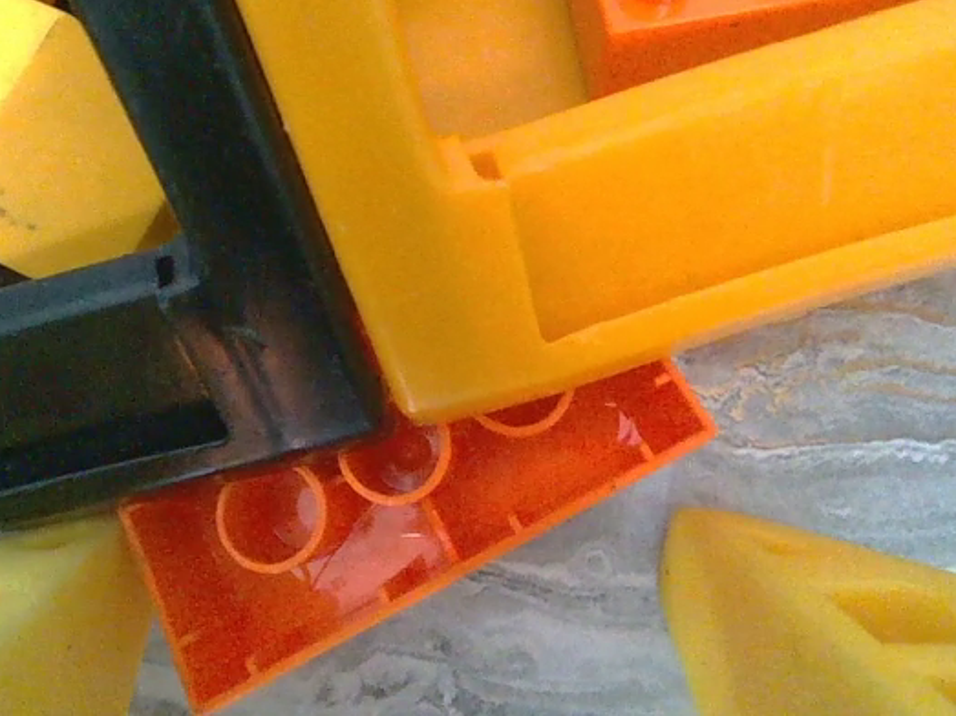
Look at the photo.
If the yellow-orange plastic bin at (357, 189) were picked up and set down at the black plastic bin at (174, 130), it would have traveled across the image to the left.
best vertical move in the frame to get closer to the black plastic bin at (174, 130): up
